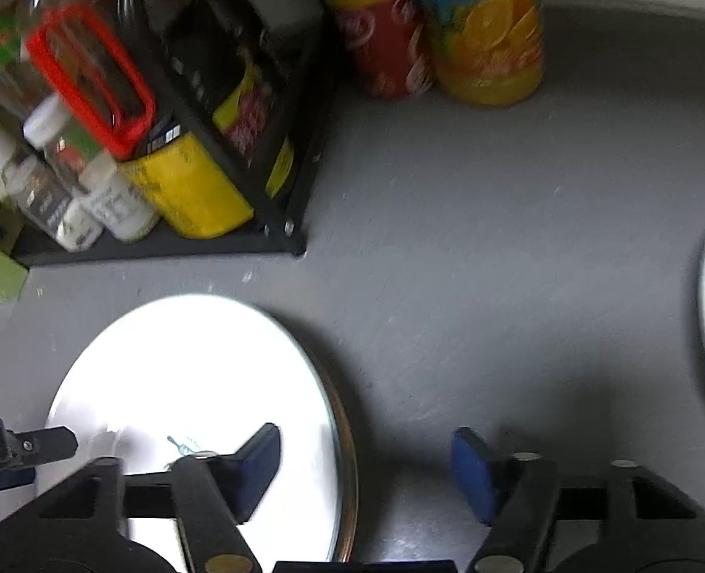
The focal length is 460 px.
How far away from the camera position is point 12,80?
24.5 centimetres

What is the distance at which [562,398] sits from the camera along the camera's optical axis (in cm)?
19.2

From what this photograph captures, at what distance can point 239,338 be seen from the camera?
7.80 inches

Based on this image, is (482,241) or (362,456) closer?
(362,456)

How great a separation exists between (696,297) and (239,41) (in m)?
0.31

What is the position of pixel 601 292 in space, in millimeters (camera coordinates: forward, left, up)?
(211, -128, -1)

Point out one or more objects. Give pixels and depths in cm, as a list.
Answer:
- white plate [193, 374]: 21.1 cm
- orange juice bottle [483, 10]: 22.4 cm

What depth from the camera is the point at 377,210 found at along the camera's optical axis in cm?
28.0

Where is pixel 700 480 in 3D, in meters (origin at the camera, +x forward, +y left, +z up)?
(0.149, -0.159, -0.085)

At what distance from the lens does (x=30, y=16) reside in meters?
0.15

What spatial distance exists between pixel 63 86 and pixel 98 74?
0.78 inches

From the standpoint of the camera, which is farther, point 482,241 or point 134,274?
point 134,274

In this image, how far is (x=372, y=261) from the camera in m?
0.26

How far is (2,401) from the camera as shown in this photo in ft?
1.06

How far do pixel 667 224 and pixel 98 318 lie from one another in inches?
15.64

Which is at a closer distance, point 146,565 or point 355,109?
point 146,565

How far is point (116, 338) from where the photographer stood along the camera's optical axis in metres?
0.21

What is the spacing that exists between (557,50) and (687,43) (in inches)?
4.41
